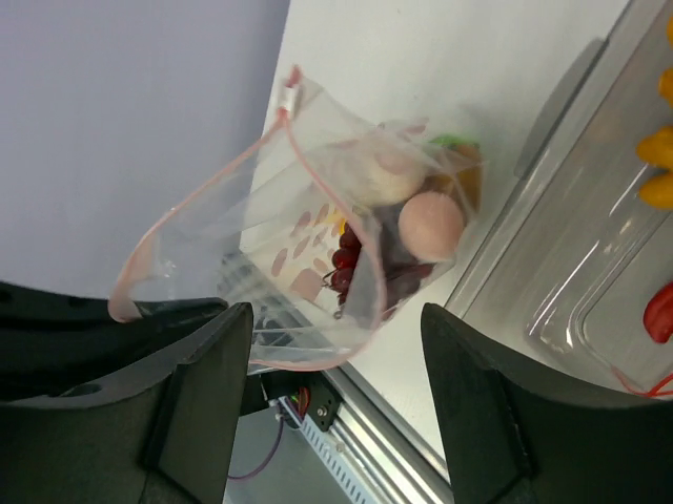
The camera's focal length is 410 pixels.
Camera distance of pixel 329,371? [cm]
58.5 centimeters
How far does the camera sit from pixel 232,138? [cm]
73.9 centimeters
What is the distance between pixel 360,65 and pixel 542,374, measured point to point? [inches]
20.3 inches
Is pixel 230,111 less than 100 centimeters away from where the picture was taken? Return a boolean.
true
